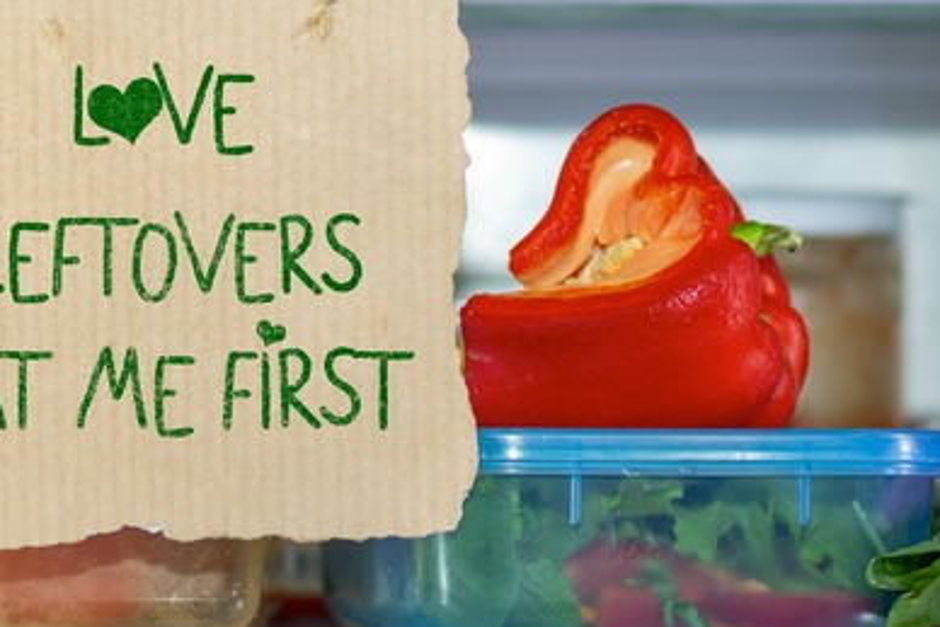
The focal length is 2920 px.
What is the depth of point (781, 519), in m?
0.875
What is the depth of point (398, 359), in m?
0.855
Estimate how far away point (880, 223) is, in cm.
110.5
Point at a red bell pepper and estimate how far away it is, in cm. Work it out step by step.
Position in the image: (638, 298)
Edge pixels: (471, 390), (776, 228)
Size in the image = sqrt((776 - 471)^2 + (390 - 228)^2) = 345 px
Actual size: about 10.6 cm
Distance = focal length * actual size / size in the image = 2920 * 10.6 / 345 = 89.7 cm
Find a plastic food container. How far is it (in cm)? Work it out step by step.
Position in the image: (655, 541)
Edge pixels: (330, 584), (926, 507)
Size in the image = sqrt((926 - 330)^2 + (584 - 507)^2) = 601 px
Actual size: about 18.1 cm
Distance = focal length * actual size / size in the image = 2920 * 18.1 / 601 = 87.9 cm
